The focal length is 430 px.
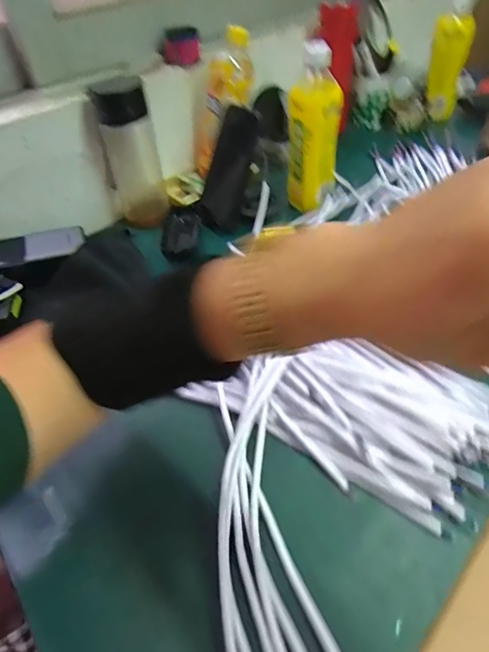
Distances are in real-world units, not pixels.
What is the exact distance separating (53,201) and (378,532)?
0.571m

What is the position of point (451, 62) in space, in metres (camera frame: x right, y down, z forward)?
(0.390, -0.497, 0.789)

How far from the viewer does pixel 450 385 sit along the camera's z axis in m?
0.388

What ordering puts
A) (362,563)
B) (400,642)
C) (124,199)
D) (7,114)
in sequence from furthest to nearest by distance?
(124,199)
(7,114)
(362,563)
(400,642)

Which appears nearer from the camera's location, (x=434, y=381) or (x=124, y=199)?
(x=434, y=381)

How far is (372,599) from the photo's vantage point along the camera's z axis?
310mm

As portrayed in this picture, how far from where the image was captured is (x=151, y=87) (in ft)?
2.069

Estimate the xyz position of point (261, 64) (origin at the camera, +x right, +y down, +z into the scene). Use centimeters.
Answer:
(3.0, -46.8, 73.8)

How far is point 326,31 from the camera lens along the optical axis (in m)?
0.713

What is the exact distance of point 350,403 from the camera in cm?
38.5

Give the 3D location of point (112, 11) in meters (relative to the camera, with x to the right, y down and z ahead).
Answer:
(-0.208, -0.496, 0.638)

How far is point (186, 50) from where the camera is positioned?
24.78 inches

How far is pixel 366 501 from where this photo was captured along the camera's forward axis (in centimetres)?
35.3

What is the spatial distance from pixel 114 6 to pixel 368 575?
816 millimetres

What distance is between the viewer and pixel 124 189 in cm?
66.7

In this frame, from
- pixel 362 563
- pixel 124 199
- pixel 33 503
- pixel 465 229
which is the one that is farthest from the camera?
pixel 124 199

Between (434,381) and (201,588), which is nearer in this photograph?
(201,588)

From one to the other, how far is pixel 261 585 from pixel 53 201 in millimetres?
546

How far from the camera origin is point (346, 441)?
1.226 ft

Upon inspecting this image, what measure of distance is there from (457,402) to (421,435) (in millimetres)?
47

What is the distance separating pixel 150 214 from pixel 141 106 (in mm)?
170

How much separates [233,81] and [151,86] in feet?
0.419

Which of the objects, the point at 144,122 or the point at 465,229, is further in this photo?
the point at 144,122
